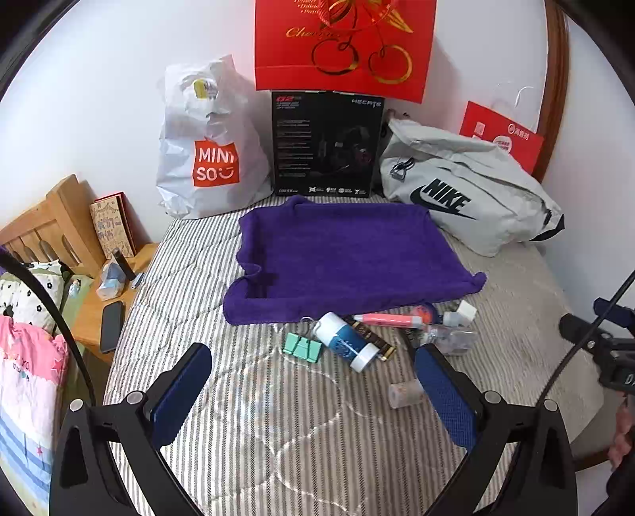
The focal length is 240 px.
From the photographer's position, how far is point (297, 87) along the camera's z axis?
13.14 inches

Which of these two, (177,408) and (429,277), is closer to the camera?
(177,408)

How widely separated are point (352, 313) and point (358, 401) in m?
0.116

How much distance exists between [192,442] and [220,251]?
30.4cm

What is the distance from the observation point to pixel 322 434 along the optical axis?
218 mm

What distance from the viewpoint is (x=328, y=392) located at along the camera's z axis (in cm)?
25.2

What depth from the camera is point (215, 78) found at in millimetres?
261

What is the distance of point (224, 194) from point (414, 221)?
0.364m

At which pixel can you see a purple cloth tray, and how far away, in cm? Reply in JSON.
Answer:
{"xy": [349, 258], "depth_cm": 38.6}

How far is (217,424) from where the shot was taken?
21.8 cm

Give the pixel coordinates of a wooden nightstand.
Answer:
[95, 314]

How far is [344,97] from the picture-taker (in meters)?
0.349

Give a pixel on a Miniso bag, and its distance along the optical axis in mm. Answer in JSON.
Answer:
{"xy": [210, 151], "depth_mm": 345}

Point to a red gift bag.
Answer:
(343,44)

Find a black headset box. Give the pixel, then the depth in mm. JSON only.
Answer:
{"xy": [328, 145], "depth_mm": 426}

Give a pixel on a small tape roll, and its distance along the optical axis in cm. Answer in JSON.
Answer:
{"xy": [404, 393], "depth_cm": 22.1}

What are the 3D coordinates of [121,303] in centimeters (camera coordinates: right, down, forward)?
(-51.2, 7.5, 49.6)

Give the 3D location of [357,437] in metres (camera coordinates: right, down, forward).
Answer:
(0.046, 0.172, 0.215)

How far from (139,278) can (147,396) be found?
0.674 m

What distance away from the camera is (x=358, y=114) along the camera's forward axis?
14.78 inches

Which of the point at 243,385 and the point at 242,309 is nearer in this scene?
the point at 243,385

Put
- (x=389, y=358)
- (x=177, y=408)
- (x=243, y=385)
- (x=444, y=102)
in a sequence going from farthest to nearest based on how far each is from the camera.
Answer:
(x=444, y=102), (x=389, y=358), (x=243, y=385), (x=177, y=408)

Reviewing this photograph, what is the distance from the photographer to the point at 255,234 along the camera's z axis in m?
0.382
